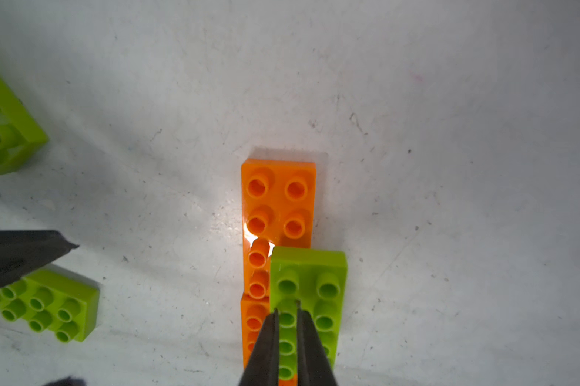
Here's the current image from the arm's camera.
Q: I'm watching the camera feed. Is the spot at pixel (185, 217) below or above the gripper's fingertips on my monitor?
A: In the camera image, the spot at pixel (185, 217) is above the gripper's fingertips.
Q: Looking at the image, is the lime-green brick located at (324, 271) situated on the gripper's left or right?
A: Right!
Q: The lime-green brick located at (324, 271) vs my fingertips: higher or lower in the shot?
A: In the shot, the lime-green brick located at (324, 271) appears higher than the fingertips.
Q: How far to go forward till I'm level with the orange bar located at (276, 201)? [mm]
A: It's 31 millimetres.
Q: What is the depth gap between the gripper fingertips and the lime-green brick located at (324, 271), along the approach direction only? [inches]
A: 0.6 inches along the approach axis.
